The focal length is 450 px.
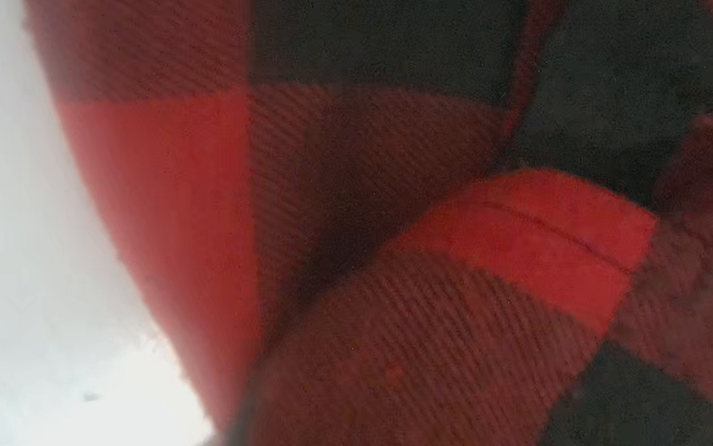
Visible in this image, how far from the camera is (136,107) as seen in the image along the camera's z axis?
0.225 feet

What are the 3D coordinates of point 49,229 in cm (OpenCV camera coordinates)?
(-6.1, 0.1, 8.0)

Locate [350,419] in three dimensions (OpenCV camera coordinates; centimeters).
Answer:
(-0.2, 2.7, 7.2)

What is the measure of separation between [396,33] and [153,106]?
0.041m

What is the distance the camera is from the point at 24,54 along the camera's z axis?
0.067m

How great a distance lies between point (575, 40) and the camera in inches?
2.74

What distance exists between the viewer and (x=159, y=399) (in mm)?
102

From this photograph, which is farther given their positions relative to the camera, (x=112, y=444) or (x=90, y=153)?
(x=112, y=444)

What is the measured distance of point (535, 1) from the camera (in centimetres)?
6.9

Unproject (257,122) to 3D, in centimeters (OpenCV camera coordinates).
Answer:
(-1.7, -1.6, 7.2)

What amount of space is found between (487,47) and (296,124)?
0.032 metres

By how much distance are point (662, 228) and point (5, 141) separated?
110 millimetres

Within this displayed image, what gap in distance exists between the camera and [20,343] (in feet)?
0.294

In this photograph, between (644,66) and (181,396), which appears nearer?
(644,66)

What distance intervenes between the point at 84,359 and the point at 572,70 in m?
0.107

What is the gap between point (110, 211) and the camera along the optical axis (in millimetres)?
76

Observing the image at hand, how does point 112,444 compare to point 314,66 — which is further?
point 112,444

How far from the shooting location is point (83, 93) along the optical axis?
0.067 meters

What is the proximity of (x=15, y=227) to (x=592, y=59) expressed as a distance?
4.12 inches

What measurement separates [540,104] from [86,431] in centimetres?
11.6

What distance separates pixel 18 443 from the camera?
0.101 meters
